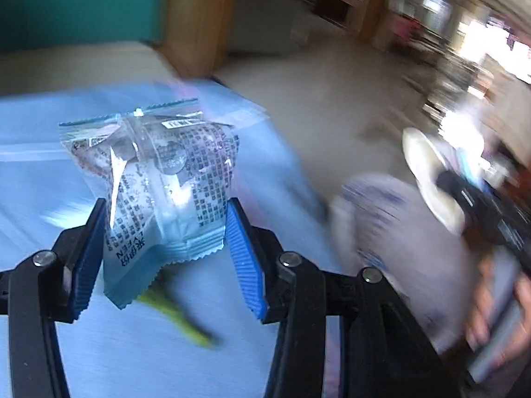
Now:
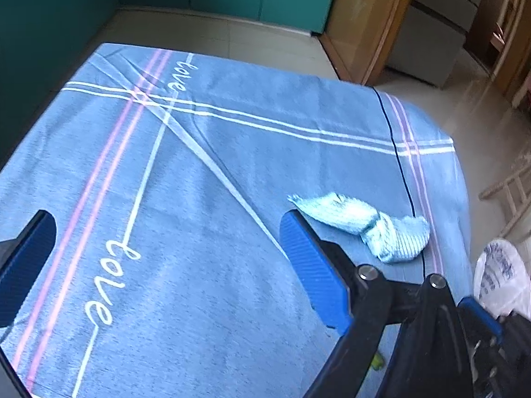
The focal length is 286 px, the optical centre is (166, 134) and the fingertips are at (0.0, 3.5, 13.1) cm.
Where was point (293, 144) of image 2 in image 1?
[62, 164]
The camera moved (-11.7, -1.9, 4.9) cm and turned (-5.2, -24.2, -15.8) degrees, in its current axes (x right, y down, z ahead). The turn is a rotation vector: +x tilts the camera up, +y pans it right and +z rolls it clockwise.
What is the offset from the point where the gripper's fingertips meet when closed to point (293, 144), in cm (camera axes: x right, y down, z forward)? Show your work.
In image 1: (62, 164)
Lens distortion: too large to triangulate
Depth ≈ 28.1 cm
Right of the camera ≈ 13.4 cm
Down from the camera ≈ 1.0 cm
Offset = (right, down, depth) - fingertips = (13.4, 1.0, 28.1) - (0.0, 3.5, 13.1) = (13.4, -2.5, 15.0) cm
Would the fingertips close on that exact spot? no
